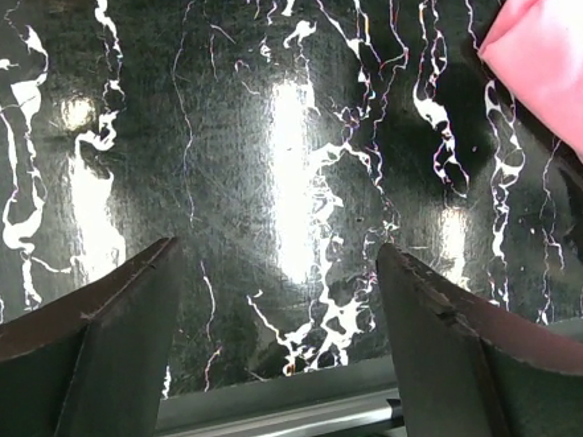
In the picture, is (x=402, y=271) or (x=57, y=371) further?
(x=402, y=271)

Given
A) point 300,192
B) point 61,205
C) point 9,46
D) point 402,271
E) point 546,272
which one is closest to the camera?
point 402,271

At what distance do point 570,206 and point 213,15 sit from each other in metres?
0.299

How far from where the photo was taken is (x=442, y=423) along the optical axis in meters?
0.096

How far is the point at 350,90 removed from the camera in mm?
320

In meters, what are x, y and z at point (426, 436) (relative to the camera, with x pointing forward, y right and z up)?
(0.106, 0.027, -0.044)

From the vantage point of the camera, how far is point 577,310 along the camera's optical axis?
422 mm

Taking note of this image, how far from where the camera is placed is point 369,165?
0.337m

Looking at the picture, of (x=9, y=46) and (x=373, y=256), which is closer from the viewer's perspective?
(x=9, y=46)

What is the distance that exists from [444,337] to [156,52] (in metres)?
0.243

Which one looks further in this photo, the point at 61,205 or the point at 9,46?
the point at 61,205

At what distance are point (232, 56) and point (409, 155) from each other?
0.439 ft

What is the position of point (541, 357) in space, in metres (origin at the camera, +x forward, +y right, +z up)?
(0.073, 0.035, -0.019)

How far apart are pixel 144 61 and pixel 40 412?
249 mm

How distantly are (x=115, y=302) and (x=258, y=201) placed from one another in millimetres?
228

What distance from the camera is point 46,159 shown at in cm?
28.1

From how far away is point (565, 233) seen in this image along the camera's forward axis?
1.308 ft

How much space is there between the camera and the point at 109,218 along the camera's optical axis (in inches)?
11.77

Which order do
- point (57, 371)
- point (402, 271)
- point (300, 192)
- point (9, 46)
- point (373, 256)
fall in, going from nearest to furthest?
point (57, 371) → point (402, 271) → point (9, 46) → point (300, 192) → point (373, 256)

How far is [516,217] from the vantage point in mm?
381

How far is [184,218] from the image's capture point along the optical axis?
0.312 metres

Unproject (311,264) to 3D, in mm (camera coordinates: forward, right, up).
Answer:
(344, 13, -30)

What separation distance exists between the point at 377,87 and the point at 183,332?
199 mm
